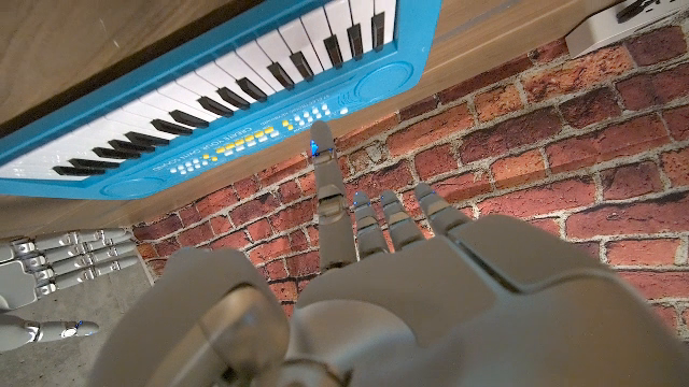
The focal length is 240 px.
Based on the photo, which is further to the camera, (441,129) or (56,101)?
(441,129)

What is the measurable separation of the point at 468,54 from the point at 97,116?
49.1cm

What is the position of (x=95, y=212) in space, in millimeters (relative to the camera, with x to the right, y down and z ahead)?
(-572, 27, 561)

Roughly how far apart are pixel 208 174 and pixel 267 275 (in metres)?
0.404

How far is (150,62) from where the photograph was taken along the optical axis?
17.7 cm

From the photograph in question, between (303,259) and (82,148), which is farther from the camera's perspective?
(303,259)

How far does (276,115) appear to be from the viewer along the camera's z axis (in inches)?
9.94

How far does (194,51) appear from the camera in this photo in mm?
169

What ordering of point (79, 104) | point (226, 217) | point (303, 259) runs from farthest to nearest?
point (226, 217) > point (303, 259) > point (79, 104)

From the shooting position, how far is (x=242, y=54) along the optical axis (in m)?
0.172

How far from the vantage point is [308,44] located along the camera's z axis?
0.599 feet

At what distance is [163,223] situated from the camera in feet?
3.008

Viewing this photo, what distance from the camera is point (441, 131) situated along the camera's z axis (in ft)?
1.791

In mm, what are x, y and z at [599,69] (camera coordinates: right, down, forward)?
(510, -236, 471)

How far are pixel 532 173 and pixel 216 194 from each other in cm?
89.4

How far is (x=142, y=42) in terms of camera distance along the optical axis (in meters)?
0.173

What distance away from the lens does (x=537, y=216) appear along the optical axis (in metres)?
0.485

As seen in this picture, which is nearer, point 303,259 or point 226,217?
point 303,259

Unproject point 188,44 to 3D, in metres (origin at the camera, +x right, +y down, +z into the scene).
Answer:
(-0.106, -0.101, 0.169)

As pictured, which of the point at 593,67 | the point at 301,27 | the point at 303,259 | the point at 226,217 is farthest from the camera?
the point at 226,217

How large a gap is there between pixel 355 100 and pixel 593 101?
0.512 m

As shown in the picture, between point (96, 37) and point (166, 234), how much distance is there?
0.938 metres

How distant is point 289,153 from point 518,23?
1.656ft
